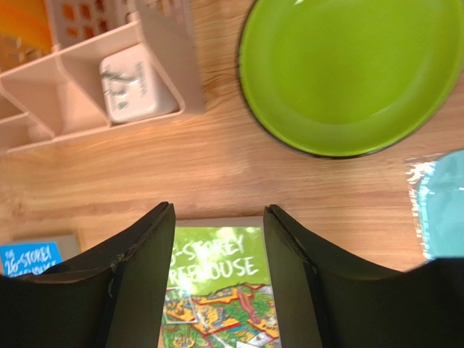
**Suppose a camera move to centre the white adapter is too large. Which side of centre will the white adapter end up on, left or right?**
Right.

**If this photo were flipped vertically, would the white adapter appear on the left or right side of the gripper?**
Left.

